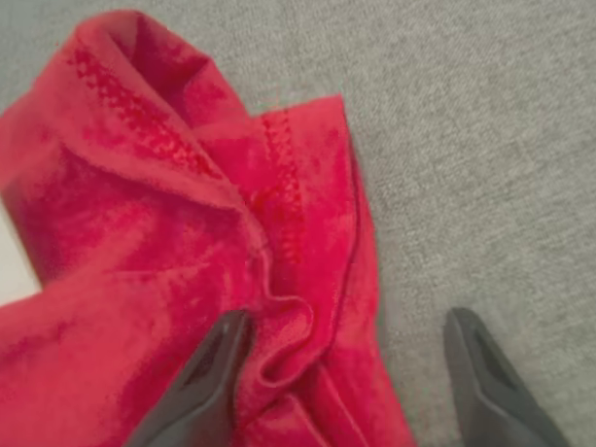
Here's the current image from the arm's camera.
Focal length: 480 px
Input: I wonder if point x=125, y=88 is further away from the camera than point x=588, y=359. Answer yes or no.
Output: Yes.
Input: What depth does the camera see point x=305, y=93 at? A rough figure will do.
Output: 13 centimetres.
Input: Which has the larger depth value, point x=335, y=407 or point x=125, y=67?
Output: Point x=125, y=67.
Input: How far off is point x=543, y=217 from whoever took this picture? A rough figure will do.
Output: 9 centimetres.
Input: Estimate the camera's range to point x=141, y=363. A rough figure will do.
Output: 10 centimetres.
